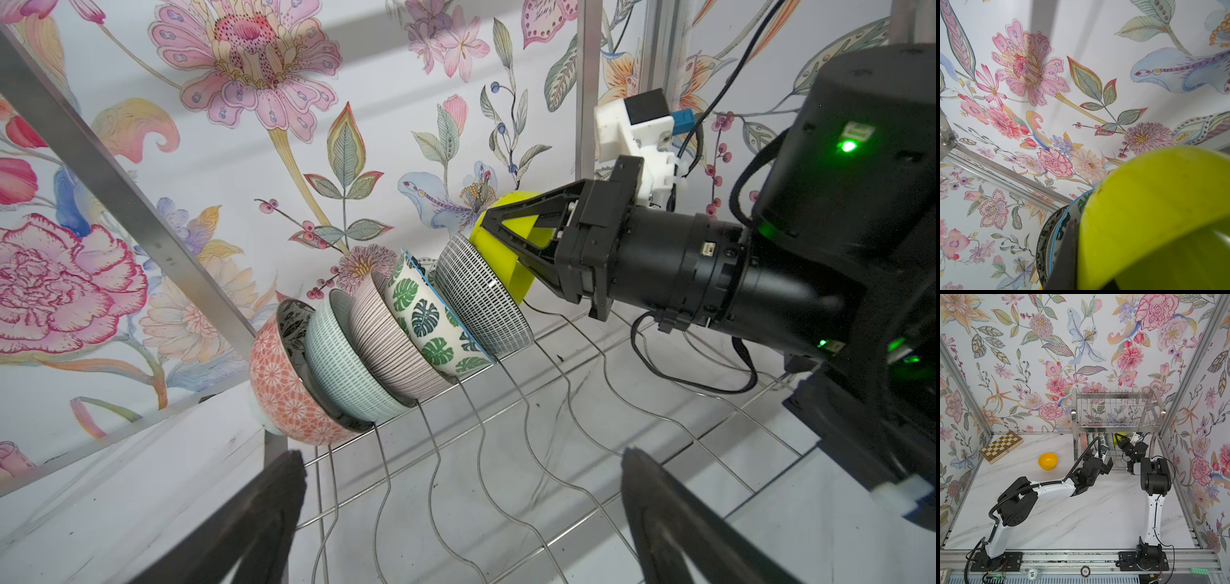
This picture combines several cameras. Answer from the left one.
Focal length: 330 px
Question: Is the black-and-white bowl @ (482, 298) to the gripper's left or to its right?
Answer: right

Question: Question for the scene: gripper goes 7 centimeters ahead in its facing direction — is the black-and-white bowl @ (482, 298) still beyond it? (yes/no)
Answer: yes

